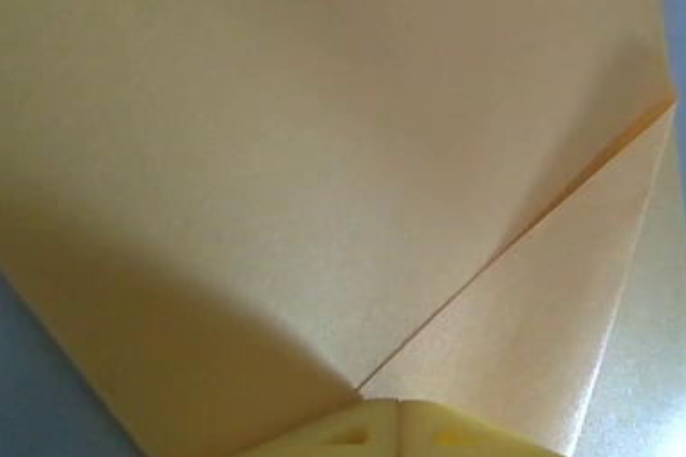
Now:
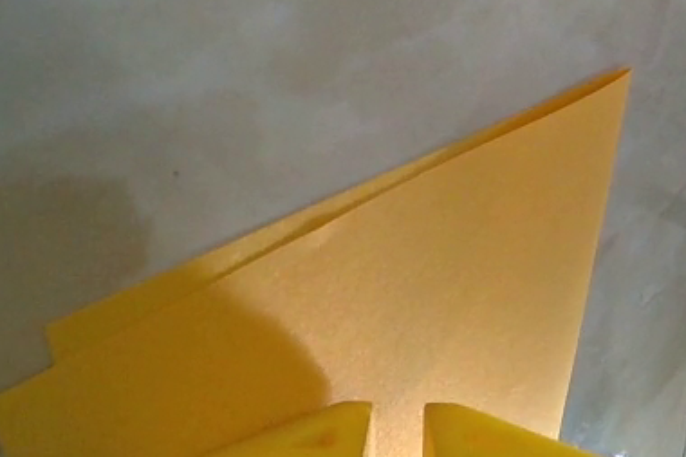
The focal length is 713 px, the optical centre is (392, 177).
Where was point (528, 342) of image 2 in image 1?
out of view
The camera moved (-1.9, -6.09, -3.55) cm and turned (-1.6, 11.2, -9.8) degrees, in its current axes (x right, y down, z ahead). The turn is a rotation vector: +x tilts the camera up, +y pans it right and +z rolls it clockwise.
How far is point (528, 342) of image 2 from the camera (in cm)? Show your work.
In image 1: out of view, so can't triangulate
Estimated depth ≈ 12.7 cm
